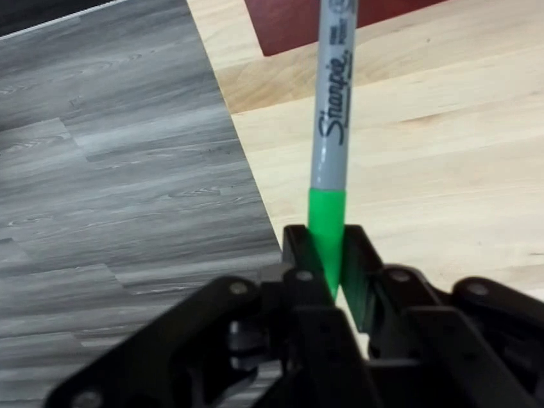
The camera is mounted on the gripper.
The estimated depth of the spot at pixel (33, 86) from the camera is 147 cm.
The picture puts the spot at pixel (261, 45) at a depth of 34 cm.
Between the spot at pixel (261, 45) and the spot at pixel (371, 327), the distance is 25 cm.
